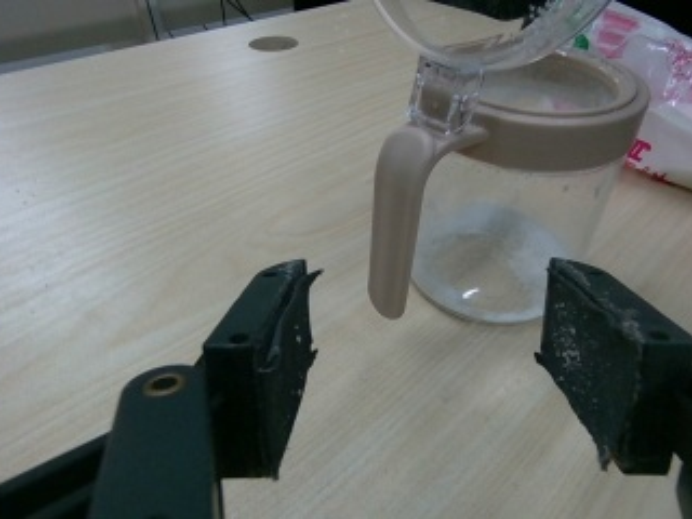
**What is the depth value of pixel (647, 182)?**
27.1 cm.

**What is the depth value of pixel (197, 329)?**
19.6 cm.

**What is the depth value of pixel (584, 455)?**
14.9 cm.

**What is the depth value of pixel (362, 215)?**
25.3 cm.

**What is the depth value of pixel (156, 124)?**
33.7 cm.

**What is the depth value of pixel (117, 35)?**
148.9 cm.

